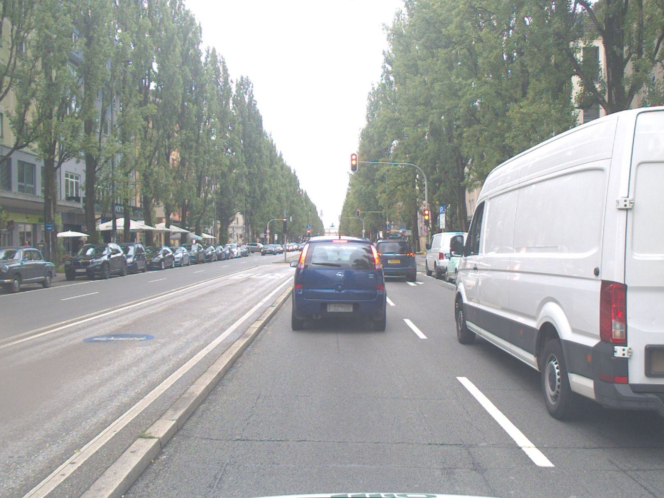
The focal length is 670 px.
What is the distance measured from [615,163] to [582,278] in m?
0.92

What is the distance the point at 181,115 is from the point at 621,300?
73.4 metres

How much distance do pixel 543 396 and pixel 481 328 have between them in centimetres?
261

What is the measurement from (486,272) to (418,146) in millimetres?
50265

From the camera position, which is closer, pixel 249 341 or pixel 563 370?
pixel 563 370

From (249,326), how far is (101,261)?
22.4 metres

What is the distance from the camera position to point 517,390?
6.96 meters

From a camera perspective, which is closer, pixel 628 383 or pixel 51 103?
pixel 628 383

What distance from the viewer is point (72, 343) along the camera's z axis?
9.40 metres

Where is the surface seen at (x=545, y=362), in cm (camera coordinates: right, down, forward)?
(206, 105, 644)

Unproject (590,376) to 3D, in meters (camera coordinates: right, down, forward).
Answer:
(2.04, 0.96, 5.26)

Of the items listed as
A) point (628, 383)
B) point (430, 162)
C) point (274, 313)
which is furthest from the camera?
point (430, 162)

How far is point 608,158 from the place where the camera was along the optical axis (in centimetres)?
515

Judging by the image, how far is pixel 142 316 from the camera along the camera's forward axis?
12.8 m

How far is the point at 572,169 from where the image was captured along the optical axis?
233 inches

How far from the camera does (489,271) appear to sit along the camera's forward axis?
28.2 feet

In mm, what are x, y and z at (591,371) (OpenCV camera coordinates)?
(2030, 914, 5209)

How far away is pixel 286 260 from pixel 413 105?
17380 mm

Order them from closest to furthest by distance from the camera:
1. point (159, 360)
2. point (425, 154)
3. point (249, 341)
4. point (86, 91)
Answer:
1. point (159, 360)
2. point (249, 341)
3. point (86, 91)
4. point (425, 154)

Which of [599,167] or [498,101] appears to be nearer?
[599,167]

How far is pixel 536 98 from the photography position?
23999mm

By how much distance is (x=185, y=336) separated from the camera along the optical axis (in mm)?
10086

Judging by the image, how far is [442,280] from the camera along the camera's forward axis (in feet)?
88.4
